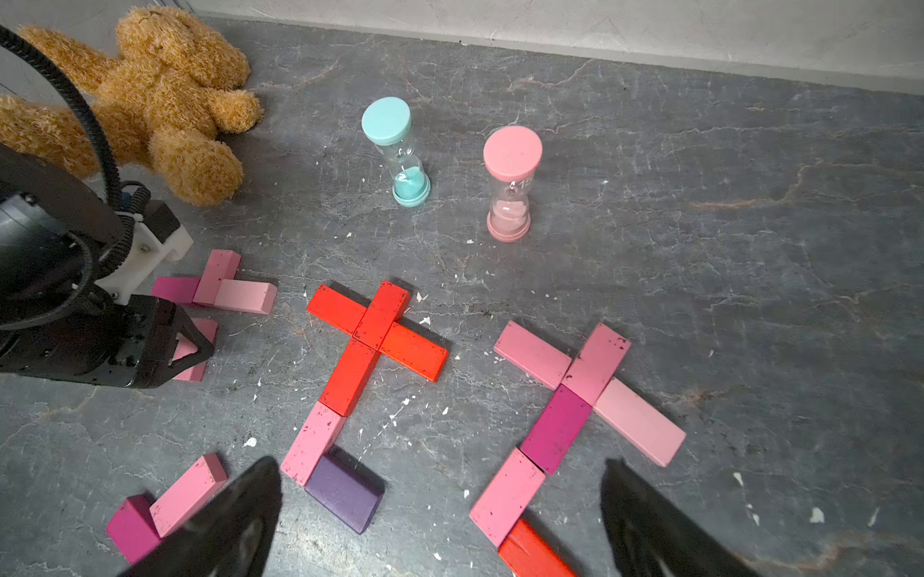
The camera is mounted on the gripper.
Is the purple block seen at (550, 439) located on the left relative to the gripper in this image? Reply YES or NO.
NO

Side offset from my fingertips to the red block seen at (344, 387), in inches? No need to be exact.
left by 4 in

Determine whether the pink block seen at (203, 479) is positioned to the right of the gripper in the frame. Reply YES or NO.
NO

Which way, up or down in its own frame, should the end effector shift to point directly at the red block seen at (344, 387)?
down

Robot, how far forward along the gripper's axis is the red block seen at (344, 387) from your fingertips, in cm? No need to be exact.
about 16 cm

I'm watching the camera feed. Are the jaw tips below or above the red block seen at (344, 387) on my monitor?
below

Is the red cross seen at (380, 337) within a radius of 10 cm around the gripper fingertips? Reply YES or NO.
NO

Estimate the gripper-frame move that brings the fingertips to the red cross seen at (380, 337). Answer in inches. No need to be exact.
left by 2 in, down by 3 in and forward by 7 in

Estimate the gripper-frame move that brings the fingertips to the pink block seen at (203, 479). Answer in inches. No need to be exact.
left by 9 in, down by 7 in and forward by 5 in

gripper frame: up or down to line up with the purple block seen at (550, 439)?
down

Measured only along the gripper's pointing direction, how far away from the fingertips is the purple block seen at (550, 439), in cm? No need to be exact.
about 12 cm

